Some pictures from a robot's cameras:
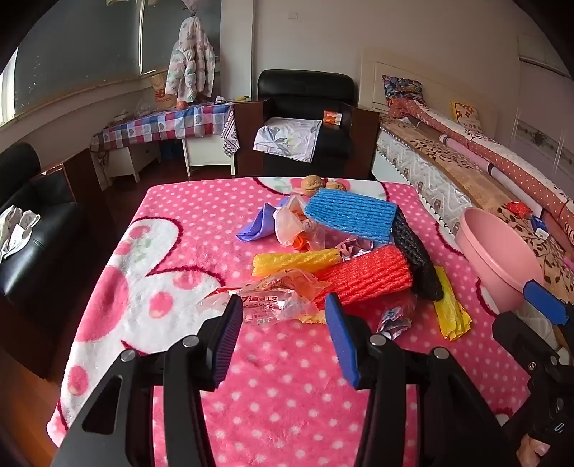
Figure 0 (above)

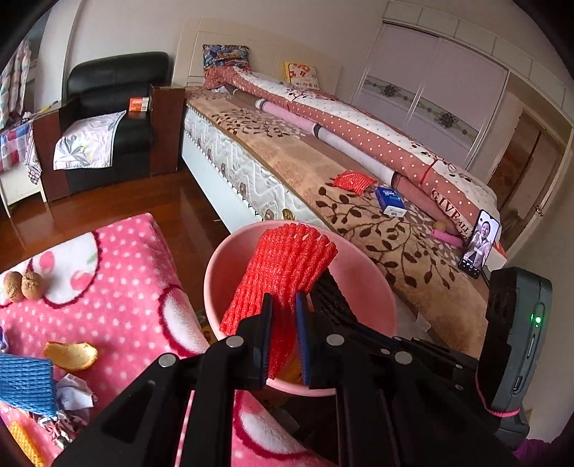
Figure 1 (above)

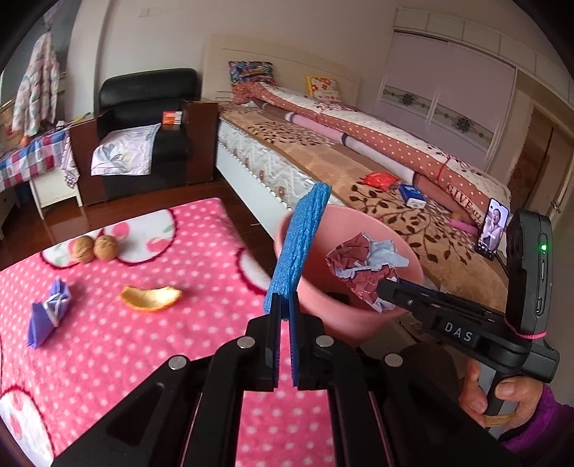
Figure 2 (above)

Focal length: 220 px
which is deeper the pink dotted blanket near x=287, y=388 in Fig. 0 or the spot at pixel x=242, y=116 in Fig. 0 the spot at pixel x=242, y=116 in Fig. 0
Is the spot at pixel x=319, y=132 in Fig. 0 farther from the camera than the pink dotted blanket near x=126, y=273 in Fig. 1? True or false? true
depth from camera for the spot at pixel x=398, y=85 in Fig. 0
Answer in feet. 4 feet
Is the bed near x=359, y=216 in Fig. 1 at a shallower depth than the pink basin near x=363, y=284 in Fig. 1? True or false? false
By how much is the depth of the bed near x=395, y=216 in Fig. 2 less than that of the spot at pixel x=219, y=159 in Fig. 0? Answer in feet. 3 feet
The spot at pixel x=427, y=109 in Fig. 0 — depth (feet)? 3 feet
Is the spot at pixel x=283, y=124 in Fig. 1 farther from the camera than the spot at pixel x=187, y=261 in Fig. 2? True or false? true
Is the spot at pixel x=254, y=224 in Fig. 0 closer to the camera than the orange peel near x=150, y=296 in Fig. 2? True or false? false
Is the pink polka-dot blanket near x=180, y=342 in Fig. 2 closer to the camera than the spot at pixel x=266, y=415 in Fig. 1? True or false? false
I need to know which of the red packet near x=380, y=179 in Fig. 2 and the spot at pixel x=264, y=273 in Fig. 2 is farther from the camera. the red packet near x=380, y=179 in Fig. 2
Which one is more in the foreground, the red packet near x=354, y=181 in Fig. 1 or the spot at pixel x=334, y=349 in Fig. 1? the spot at pixel x=334, y=349 in Fig. 1
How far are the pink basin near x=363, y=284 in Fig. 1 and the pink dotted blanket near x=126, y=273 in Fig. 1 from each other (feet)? 1 foot
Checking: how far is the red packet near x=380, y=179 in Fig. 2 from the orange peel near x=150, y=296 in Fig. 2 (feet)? 2 feet
